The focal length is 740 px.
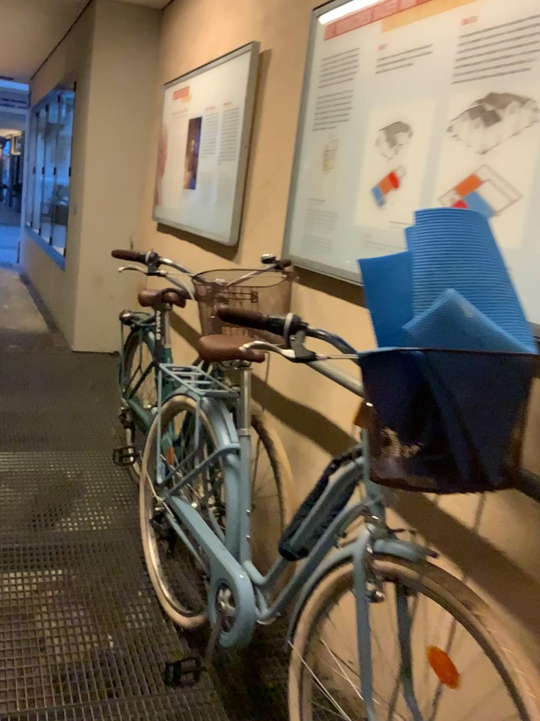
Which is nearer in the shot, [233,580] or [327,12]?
[233,580]

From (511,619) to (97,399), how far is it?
11.3 feet

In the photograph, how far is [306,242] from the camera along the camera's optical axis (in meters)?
2.65

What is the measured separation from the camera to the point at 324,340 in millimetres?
2386

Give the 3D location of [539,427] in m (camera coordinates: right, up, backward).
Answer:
(0.55, -0.14, -1.53)

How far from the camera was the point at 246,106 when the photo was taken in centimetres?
335

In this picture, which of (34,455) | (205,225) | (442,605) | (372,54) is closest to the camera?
(442,605)

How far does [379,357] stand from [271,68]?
7.32 ft

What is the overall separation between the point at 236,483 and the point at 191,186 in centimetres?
253

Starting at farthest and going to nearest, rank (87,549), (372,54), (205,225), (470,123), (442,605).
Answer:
(205,225) > (87,549) > (372,54) > (470,123) > (442,605)

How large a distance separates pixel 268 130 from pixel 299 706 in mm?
2278

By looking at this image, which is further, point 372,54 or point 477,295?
point 372,54

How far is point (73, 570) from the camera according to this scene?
266 centimetres

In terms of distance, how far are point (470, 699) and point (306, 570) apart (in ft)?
1.48

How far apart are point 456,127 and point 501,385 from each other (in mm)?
779

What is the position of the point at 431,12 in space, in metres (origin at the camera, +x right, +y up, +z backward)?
(0.42, 0.90, -1.89)

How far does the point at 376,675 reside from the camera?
1622 mm

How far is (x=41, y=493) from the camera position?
3.17 meters

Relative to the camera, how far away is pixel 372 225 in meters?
2.18

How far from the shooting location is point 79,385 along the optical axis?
4.91 m

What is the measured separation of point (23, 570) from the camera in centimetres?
262

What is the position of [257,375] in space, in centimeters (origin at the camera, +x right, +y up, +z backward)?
(-5, -5, -271)

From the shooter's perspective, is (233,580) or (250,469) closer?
(233,580)
